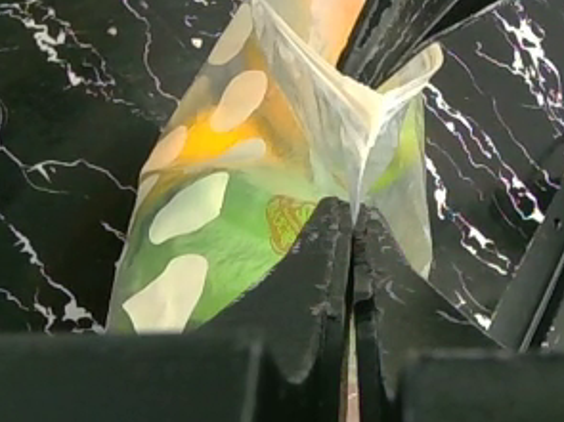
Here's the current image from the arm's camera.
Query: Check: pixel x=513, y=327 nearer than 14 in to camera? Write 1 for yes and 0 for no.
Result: 0
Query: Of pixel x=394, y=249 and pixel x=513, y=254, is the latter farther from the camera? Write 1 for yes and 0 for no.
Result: 1
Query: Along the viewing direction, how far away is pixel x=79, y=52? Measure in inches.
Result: Around 15.4 in
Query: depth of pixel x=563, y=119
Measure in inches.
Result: Around 23.2 in
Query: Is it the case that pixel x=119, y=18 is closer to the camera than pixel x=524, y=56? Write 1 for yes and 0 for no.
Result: 1
